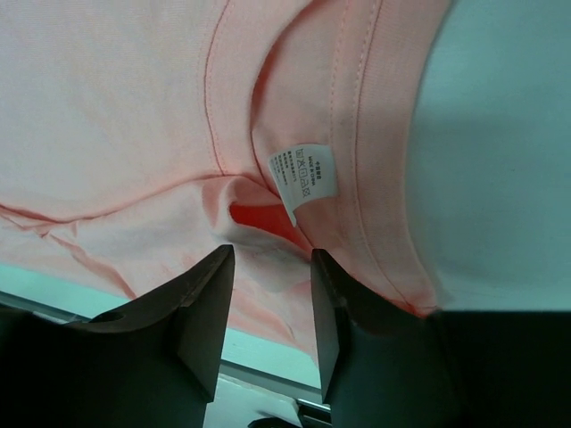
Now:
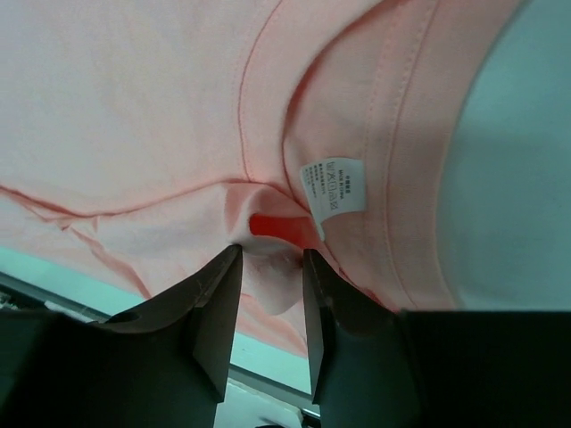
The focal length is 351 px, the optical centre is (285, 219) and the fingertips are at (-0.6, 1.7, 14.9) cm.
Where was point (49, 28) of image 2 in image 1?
[7, 30]
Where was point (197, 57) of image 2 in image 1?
[159, 52]
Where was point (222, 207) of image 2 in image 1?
[199, 203]
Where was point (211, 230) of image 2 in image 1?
[190, 228]
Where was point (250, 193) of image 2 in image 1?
[224, 186]
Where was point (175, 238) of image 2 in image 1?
[155, 238]
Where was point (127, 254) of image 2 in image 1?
[109, 257]
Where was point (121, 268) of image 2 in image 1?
[105, 272]
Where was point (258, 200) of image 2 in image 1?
[231, 191]
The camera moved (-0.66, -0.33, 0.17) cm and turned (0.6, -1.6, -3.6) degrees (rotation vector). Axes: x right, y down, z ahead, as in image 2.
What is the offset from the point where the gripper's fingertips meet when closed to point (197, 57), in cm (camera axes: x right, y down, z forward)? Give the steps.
Match in image 1: (159, 52)
Lens distortion: small
Without the rotation = (159, 52) rotated by (-0.6, 1.6, 3.6) degrees = (181, 51)
Parallax in x = 181 − 197 = -16 px
Pixels from centre = 181 − 285 = -104 px
Depth = (focal length × move right − pixels from centre × move ahead) ÷ parallax = (351 × (-0.66) − (-104) × 0.17) ÷ (-16) = (-231.66 − (-17.68)) ÷ (-16) = -213.98 ÷ (-16) = 13.4 cm
Right of the camera = (x − centre x) × depth ÷ focal length = (197 − 285) × 13.4 ÷ 351 = -3.4 cm
Down from the camera = (y − centre y) × depth ÷ focal length = (57 − 219) × 13.4 ÷ 351 = -6.2 cm
Offset = (right, down, depth) − fingertips = (-3.4, -6.2, 13.4) − (-0.6, 1.7, 14.9) = (-2.8, -7.9, -1.5) cm
Between the fingers? no
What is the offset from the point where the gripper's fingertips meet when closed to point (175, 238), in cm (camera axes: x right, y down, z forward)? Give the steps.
Match in image 1: (155, 238)
Lens distortion: small
Without the rotation = (155, 238) rotated by (-0.6, 1.6, 3.6) degrees = (165, 234)
Parallax in x = 165 − 175 = -10 px
Pixels from centre = 165 − 285 = -120 px
Depth = (focal length × move right − pixels from centre × move ahead) ÷ parallax = (351 × (-0.66) − (-120) × 0.17) ÷ (-10) = (-231.66 − (-20.4)) ÷ (-10) = -211.26 ÷ (-10) = 21.1 cm
Right of the camera = (x − centre x) × depth ÷ focal length = (175 − 285) × 21.1 ÷ 351 = -6.6 cm
Down from the camera = (y − centre y) × depth ÷ focal length = (238 − 219) × 21.1 ÷ 351 = 1.1 cm
Offset = (right, down, depth) − fingertips = (-6.6, 1.1, 21.1) − (-0.6, 1.7, 14.9) = (-6.0, -0.6, 6.2) cm
Between the fingers? no
